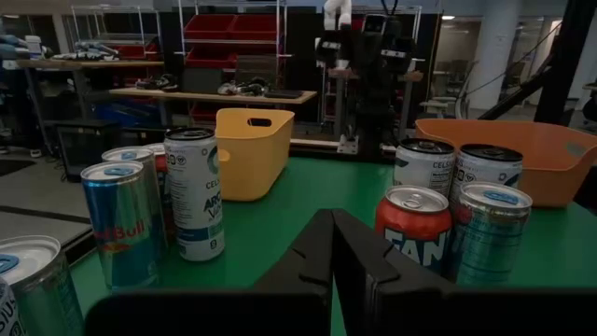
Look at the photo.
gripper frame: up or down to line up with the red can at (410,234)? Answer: Down.
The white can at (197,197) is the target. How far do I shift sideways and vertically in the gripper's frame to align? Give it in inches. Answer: Left by 5.0 inches, down by 3.4 inches.
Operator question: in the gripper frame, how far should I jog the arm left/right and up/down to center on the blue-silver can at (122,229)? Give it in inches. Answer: Left by 7.0 inches, down by 3.6 inches.
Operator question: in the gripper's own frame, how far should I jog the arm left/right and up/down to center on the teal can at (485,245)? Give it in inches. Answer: Right by 5.5 inches, down by 3.3 inches.
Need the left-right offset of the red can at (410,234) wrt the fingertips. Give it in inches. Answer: Right by 3.2 inches.
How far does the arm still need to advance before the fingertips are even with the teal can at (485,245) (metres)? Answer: Around 0.112 metres.
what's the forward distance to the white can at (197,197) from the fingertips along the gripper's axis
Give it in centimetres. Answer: Around 21.0 centimetres.
